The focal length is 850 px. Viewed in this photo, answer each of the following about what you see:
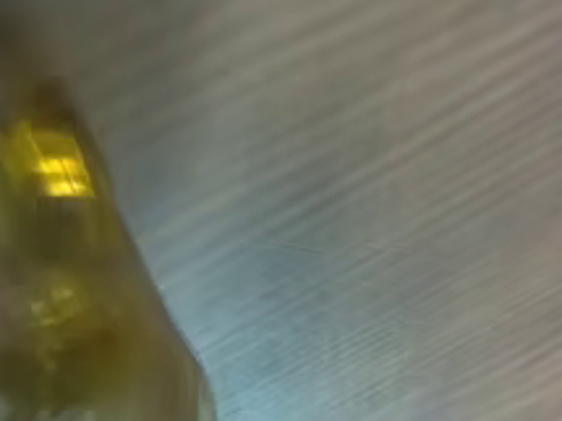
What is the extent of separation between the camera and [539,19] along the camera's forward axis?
27.2 cm

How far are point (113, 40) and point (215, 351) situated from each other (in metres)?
0.105

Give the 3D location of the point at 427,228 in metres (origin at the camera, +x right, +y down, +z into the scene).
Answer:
(0.043, 0.006, 0.283)

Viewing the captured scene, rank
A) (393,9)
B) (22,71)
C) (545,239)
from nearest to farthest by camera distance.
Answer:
(22,71) → (393,9) → (545,239)

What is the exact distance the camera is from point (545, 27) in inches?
10.75

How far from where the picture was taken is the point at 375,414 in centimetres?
30.1

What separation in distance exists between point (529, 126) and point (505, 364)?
0.269 ft

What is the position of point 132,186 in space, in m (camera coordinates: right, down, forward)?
(-0.044, -0.007, 0.247)

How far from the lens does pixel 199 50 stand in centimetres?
24.1

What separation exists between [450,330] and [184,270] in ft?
0.307

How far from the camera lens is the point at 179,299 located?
0.264 metres

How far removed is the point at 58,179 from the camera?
0.724 ft

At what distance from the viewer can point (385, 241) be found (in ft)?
0.919

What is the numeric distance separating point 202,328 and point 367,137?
0.251 ft

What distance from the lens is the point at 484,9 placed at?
0.869 feet

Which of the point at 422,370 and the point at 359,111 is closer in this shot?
the point at 359,111

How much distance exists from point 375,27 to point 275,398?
0.121 m

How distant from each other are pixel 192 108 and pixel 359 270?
77 millimetres

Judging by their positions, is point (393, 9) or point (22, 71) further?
point (393, 9)

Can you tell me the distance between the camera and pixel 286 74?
0.824 feet

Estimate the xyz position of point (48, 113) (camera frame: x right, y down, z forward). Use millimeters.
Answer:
(-65, -27, 231)

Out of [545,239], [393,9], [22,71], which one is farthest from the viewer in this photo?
[545,239]

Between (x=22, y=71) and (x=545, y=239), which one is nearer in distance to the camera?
(x=22, y=71)
